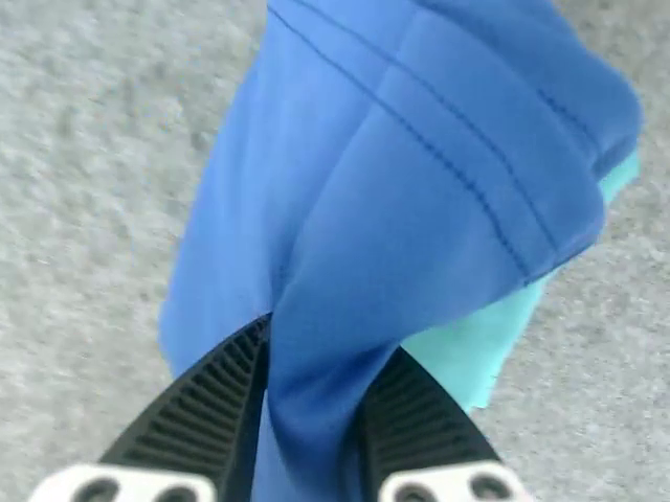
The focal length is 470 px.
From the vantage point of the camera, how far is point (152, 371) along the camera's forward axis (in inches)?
9.46

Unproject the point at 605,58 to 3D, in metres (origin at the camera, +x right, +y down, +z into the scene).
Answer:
(0.117, -0.088, 0.213)

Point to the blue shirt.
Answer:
(418, 156)

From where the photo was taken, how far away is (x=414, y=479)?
0.08 metres

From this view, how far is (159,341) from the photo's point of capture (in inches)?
9.25

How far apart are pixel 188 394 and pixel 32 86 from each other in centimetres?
17.7

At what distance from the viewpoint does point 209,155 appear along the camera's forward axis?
8.39 inches

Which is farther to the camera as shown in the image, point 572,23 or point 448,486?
point 572,23

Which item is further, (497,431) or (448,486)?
(497,431)

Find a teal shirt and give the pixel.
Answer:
(471, 360)

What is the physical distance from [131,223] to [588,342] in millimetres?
239

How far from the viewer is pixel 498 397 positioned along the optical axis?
257 millimetres

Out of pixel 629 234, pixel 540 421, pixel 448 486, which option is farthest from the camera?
pixel 540 421

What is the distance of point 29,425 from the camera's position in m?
0.24

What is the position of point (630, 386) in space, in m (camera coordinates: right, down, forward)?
(0.157, 0.074, 0.261)

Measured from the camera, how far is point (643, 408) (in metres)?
0.27

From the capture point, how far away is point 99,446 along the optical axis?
0.25m

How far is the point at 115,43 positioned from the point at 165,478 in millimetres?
189

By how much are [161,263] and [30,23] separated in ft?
0.37
